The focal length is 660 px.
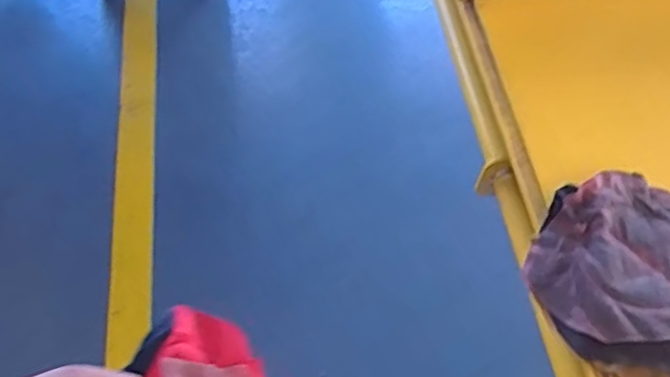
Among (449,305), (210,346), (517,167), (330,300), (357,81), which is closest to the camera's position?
(210,346)

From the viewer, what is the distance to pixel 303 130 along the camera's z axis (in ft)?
7.150

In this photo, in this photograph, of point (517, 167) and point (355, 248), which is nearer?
point (517, 167)

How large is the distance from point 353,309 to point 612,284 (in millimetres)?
1419

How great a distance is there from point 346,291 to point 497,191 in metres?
1.390

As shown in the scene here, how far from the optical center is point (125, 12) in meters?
2.294

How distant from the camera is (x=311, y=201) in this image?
2.132 meters

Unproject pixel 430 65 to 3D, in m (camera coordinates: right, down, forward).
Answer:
(0.296, -0.380, 2.095)

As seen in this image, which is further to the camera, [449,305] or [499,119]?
[449,305]

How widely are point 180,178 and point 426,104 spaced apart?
843 millimetres

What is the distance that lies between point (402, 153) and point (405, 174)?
0.067 m

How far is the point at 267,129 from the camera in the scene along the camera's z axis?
7.215ft

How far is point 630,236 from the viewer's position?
0.491 meters

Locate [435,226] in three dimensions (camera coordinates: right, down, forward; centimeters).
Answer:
(29.3, 11.4, 193.4)

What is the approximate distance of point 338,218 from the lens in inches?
82.39

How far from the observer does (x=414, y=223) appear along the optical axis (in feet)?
6.485

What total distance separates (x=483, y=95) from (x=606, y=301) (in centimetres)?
22.7

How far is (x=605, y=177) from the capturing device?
50.9 centimetres

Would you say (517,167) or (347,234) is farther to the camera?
(347,234)

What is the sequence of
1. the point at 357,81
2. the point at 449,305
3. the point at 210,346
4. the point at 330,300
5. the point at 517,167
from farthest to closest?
the point at 357,81 → the point at 330,300 → the point at 449,305 → the point at 517,167 → the point at 210,346

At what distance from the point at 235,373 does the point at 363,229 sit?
1.594 m

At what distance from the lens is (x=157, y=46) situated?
7.302 feet

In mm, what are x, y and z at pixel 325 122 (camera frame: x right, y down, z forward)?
(-32, -211, 2164)
